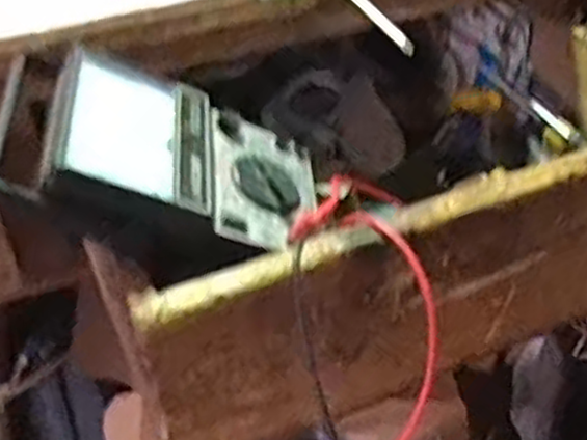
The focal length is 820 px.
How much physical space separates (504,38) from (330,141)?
0.534ft

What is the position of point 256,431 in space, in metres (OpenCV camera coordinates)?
(-0.021, 0.121, 0.471)

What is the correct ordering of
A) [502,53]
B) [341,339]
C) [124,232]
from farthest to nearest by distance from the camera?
[502,53] > [341,339] > [124,232]

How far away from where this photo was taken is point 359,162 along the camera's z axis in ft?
2.19

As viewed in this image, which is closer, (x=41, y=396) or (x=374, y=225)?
(x=374, y=225)

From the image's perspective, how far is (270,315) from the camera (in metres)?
0.43

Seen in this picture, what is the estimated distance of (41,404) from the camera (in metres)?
0.86

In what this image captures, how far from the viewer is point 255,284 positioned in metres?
0.41

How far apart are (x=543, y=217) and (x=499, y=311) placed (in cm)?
6.6

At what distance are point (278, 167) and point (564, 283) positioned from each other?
0.628 feet

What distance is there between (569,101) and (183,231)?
367 millimetres

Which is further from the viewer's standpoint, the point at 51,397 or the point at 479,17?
the point at 51,397

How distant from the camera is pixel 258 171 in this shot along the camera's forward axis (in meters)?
0.49

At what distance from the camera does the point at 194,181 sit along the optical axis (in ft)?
1.47

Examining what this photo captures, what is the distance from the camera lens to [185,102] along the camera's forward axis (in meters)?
0.49

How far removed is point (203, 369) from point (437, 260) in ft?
0.46

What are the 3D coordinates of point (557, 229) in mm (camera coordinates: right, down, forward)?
(156, 6, 489)

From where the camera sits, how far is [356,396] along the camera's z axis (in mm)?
490

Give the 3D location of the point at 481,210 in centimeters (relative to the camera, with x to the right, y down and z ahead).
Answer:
(10.2, -0.5, 44.9)

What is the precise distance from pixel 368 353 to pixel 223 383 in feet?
0.29

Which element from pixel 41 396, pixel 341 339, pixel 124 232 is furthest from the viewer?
pixel 41 396

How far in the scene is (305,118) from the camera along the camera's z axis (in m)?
0.68

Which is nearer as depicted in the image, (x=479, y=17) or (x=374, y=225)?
(x=374, y=225)
